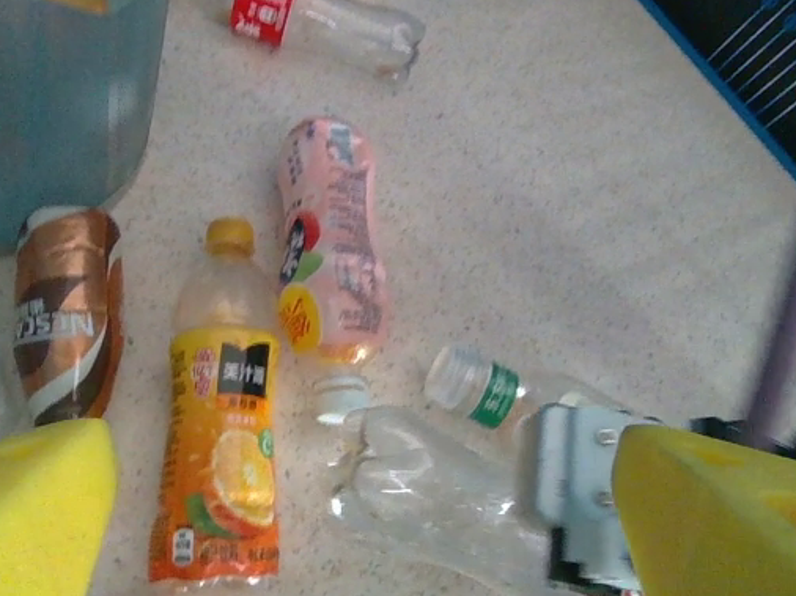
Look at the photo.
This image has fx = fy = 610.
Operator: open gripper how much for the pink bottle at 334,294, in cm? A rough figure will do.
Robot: around 6 centimeters
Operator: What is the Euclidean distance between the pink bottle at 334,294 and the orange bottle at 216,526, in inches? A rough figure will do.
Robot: around 5 inches
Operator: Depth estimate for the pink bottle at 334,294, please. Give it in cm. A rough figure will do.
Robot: around 36 centimeters
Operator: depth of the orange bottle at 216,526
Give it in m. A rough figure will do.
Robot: around 0.28 meters
